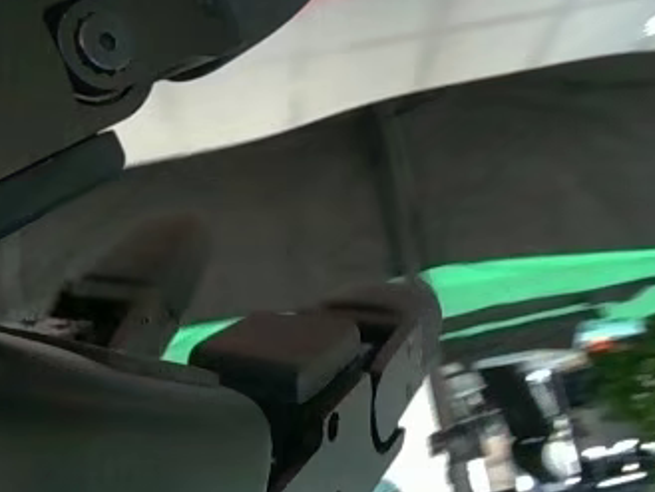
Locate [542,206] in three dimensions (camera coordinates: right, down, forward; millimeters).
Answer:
(250, -47, 928)

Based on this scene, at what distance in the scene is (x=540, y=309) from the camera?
1.28 metres

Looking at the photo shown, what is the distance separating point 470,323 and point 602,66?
0.45 m

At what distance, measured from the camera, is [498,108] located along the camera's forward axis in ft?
3.14

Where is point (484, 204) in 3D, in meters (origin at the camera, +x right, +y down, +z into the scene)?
(0.181, -0.049, 0.919)

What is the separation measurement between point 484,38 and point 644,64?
0.55m

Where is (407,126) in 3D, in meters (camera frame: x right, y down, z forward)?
(0.094, -0.143, 0.938)

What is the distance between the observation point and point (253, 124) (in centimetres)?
56.5

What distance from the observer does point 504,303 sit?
114.8cm

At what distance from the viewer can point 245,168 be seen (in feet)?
3.17

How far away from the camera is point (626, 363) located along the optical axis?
4234mm

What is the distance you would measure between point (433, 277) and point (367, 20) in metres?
0.49

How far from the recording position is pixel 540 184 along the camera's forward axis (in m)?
0.93

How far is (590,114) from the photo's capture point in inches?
38.06

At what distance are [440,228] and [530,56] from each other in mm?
364

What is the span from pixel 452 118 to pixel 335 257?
219mm

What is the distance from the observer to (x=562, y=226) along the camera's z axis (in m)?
0.93

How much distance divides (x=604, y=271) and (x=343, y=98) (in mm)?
578
